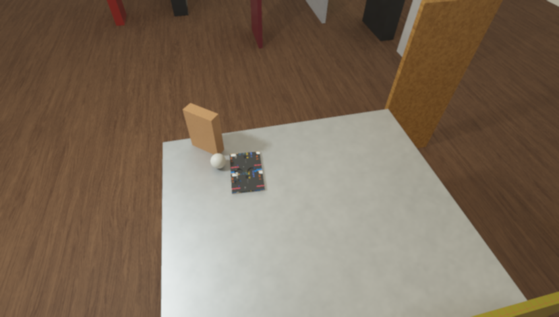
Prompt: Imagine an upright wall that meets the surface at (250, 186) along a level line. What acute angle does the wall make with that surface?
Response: Around 89 deg

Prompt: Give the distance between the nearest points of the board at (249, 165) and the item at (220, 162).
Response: Around 1.8 cm

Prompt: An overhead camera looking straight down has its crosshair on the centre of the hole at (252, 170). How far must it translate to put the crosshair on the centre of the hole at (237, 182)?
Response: Around 7.3 cm

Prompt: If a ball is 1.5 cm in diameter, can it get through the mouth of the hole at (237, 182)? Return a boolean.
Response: True

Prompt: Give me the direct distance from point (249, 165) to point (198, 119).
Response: Around 25.1 cm

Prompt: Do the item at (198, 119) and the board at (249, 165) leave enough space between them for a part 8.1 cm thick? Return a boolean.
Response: False

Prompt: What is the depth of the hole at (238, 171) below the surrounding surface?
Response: Around 0.7 cm

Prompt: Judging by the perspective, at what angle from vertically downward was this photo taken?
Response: Around 42 deg

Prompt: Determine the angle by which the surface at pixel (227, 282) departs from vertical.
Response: Around 90 deg

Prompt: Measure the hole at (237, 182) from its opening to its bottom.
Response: Around 0.5 cm

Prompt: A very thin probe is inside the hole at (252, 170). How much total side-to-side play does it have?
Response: Around 3.3 cm

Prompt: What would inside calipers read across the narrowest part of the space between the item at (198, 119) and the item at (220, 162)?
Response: Around 2.1 cm

